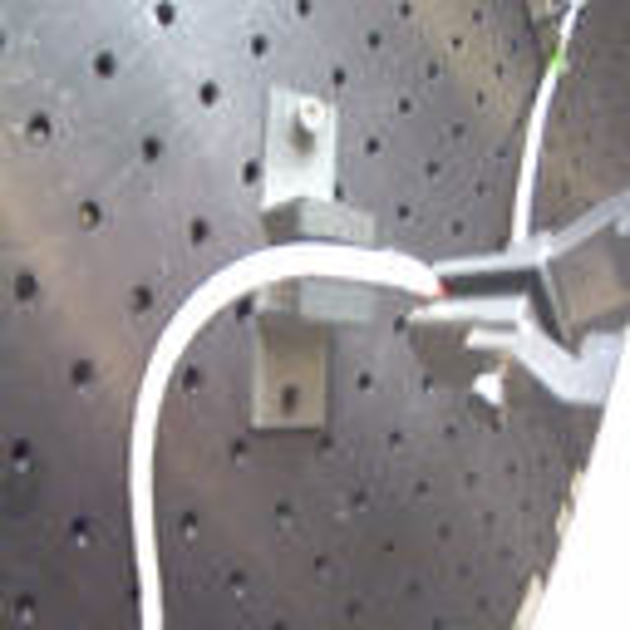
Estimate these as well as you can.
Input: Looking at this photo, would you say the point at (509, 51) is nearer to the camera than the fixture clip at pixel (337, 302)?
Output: no
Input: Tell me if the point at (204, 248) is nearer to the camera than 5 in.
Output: no
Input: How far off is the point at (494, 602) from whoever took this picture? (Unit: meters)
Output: About 0.249 m from the camera.
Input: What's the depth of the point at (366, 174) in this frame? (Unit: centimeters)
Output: Roughly 19.7 cm.
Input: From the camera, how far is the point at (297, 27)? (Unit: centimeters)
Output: Roughly 17.9 cm.
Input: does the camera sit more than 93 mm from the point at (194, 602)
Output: yes
